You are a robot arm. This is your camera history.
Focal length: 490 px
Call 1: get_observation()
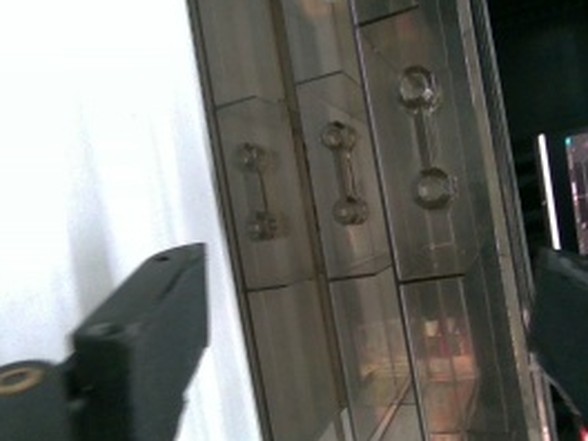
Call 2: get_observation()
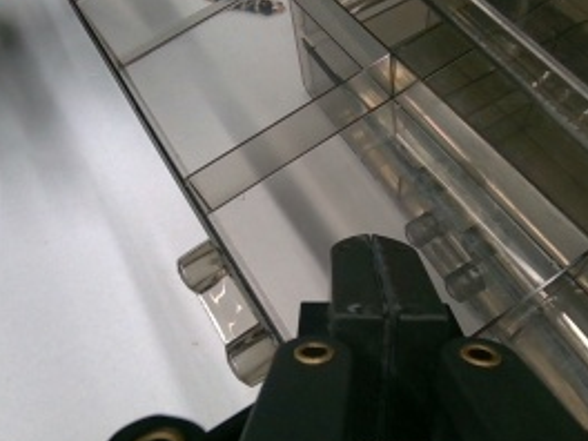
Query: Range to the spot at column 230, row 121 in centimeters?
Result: 24.6
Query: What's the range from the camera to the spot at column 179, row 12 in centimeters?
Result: 29.2
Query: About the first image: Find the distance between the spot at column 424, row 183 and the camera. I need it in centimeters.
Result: 16.0
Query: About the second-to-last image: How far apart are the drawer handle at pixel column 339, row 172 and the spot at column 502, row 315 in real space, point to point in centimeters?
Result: 7.1
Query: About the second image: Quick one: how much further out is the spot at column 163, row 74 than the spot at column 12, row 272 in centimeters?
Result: 4.6
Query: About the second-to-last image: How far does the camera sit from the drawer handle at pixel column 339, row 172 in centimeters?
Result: 16.5
